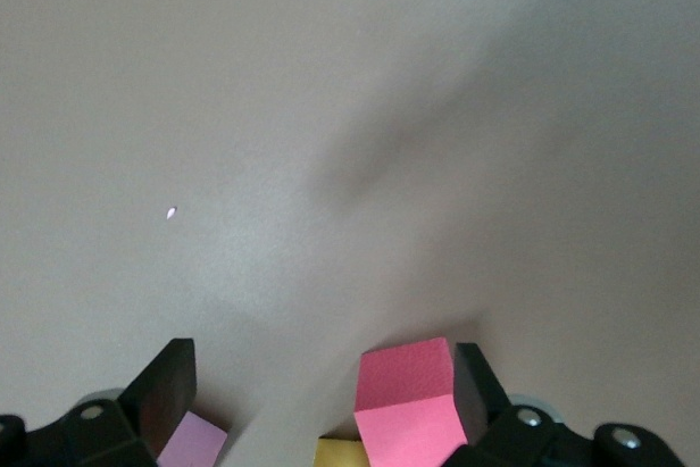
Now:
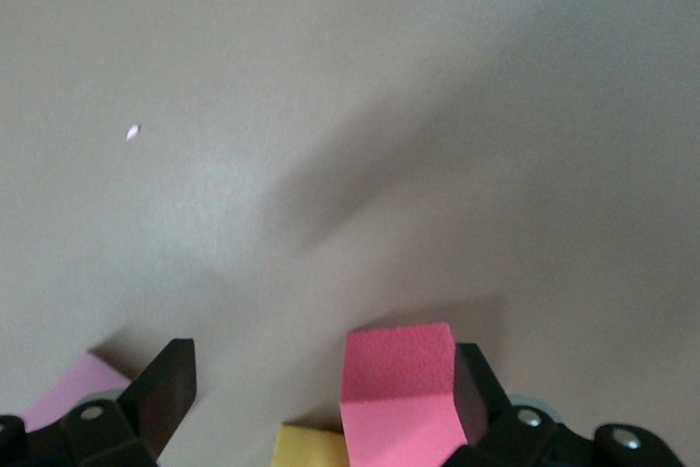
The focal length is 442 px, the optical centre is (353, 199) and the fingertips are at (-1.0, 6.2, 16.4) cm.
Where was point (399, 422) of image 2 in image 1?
[406, 425]
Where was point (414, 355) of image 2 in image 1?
[415, 366]
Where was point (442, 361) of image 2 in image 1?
[441, 369]
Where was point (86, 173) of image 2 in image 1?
[139, 249]
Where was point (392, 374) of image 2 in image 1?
[398, 383]
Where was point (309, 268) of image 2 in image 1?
[323, 303]
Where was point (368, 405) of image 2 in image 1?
[378, 411]
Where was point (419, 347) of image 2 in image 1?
[420, 359]
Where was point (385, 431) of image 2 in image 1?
[395, 434]
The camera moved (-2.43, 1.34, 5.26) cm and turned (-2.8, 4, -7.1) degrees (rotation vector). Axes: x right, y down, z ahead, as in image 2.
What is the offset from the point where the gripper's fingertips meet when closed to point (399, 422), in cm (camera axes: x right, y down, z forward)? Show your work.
Same point in image 1: (406, 425)
Lens distortion: small
Without the rotation = (406, 425) rotated by (2.8, -4, 7.1) degrees = (348, 400)
Shift in x = 348 − 399 = -51 px
Pixels from centre = 348 − 353 = -5 px
Depth = (focal length × move right − pixels from centre × move ahead) ÷ shift = (442 × (-2.43) − (-5) × 5.26) ÷ (-51) = (-1074.06 − (-26.3)) ÷ (-51) = -1047.76 ÷ (-51) = 20.5 cm
Right of the camera = (x − centre x) × depth ÷ focal length = (399 − 353) × 20.5 ÷ 442 = 2.1 cm
Down from the camera = (y − centre y) × depth ÷ focal length = (422 − 199) × 20.5 ÷ 442 = 10.3 cm
From the fingertips = (right, down, depth) − fingertips = (2.1, 10.3, 20.5) − (-1.0, 6.2, 16.4) = (3.1, 4.1, 4.1) cm
Between the fingers? no
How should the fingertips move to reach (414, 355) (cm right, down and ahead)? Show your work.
Same point in image 1: (415, 366)
Lens distortion: small
Without the rotation = (415, 366) rotated by (2.8, -4, 7.1) degrees = (364, 345)
Shift in x = 364 − 414 = -50 px
Pixels from centre = 364 − 353 = 11 px
Depth = (focal length × move right − pixels from centre × move ahead) ÷ shift = (442 × (-2.43) − 11 × 5.26) ÷ (-50) = (-1074.06 − 57.86) ÷ (-50) = -1131.92 ÷ (-50) = 22.6 cm
Right of the camera = (x − centre x) × depth ÷ focal length = (414 − 353) × 22.6 ÷ 442 = 3.1 cm
Down from the camera = (y − centre y) × depth ÷ focal length = (355 − 199) × 22.6 ÷ 442 = 8.0 cm
From the fingertips = (right, down, depth) − fingertips = (3.1, 8.0, 22.6) − (-1.0, 6.2, 16.4) = (4.1, 1.8, 6.2) cm
Between the fingers? no
